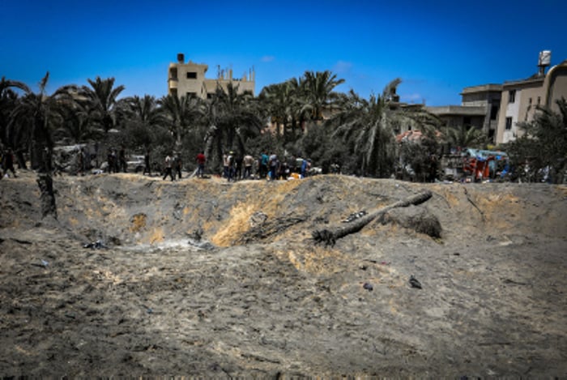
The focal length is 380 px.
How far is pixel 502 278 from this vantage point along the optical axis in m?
9.30

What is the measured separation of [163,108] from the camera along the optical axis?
33656 millimetres

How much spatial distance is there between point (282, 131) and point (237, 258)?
3456cm

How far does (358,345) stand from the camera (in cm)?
630

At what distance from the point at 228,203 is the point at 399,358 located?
37.5 ft

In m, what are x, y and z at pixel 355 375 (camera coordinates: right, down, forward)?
(0.95, 2.43, 5.01)

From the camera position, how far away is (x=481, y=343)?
6.58 metres

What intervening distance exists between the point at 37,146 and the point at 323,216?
18840mm

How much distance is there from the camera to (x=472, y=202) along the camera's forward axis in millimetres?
13852

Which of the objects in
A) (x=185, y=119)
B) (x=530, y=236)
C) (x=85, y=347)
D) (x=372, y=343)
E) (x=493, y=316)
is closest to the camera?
(x=85, y=347)

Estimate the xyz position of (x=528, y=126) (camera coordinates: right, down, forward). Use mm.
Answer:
(12683, -3270, 19797)

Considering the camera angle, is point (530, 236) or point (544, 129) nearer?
point (530, 236)

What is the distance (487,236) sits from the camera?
12289 mm

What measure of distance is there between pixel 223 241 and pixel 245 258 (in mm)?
5044

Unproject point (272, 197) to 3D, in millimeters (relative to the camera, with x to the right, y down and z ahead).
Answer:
(-444, 296, 15539)

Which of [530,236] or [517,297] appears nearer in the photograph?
[517,297]

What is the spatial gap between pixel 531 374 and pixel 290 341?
11.5 ft

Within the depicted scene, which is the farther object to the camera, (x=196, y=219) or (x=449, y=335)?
(x=196, y=219)

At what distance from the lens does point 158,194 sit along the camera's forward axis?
17.2 meters

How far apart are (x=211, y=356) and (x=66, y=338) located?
2.01m

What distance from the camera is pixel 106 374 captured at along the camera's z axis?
432cm

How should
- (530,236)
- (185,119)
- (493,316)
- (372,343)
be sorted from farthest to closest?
(185,119), (530,236), (493,316), (372,343)

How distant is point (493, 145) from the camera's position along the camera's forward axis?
124 feet
